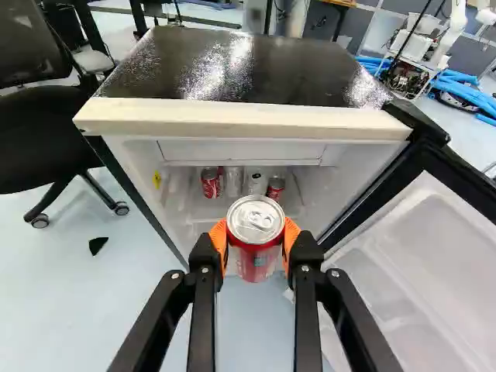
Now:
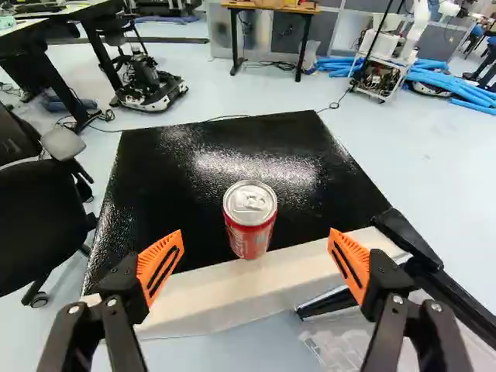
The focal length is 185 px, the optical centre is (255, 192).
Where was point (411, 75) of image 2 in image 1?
[439, 84]
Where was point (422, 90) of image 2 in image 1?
[449, 100]
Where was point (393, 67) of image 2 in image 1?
[422, 70]
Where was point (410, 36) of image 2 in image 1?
[443, 41]
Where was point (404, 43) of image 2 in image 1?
[437, 47]
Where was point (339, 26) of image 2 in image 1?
[372, 26]
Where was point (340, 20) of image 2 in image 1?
[375, 20]
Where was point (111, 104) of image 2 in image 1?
hidden
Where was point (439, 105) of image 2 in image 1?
[464, 118]
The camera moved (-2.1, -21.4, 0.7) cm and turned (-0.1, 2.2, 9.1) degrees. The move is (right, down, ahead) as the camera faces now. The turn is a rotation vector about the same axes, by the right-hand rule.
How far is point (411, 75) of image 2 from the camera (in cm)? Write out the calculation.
Match in image 1: (439, 84)
Lens distortion: too large to triangulate
Depth ≈ 242.8 cm
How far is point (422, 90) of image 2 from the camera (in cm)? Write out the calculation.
Match in image 1: (449, 100)
Lens distortion: too large to triangulate
Depth ≈ 243.9 cm
